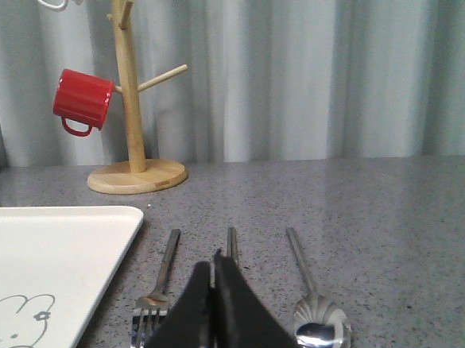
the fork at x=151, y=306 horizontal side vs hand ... left
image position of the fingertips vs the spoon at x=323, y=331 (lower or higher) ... higher
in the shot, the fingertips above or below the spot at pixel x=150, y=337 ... above
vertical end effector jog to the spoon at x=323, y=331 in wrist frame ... 4.2 in down
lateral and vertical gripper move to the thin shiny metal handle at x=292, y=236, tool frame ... 3.2 in to the right and 4.7 in down
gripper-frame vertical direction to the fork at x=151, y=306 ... down
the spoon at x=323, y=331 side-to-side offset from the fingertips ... 2.7 in to the right
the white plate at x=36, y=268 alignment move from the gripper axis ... 6.2 in to the left and 5.0 in down
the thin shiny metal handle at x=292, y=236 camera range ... 15.5 in
